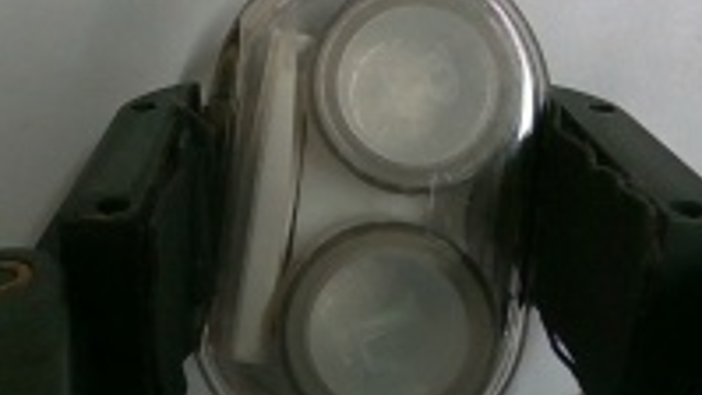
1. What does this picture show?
A clear, rounded case holding two round, translucent pieces and a pale strip sits between two dark gripper fingers against a pale surface.
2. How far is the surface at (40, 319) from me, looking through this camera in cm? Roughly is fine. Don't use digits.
six centimetres
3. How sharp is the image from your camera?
Somewhat blurry
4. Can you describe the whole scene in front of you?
Your two dark gripper fingers are on either side of a transparent case with rounded ends. Inside it are two round, translucent pieces, one above the other in the view, with a long pale strip along the left side. The background is a plain, light grey surface.
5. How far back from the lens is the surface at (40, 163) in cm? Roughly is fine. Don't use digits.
ten centimetres
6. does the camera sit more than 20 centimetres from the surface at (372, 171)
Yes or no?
no
